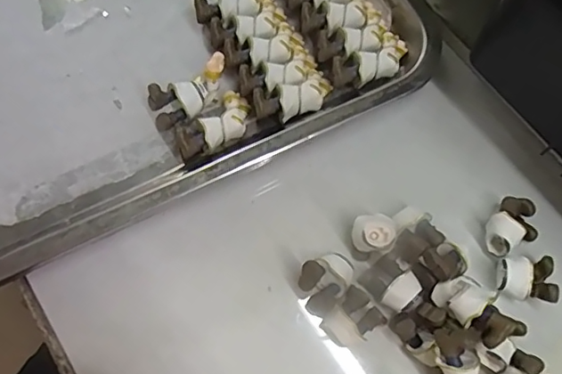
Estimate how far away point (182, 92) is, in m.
0.287
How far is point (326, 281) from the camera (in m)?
0.266
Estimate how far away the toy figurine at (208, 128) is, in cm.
29.6
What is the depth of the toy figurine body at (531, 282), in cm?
27.5
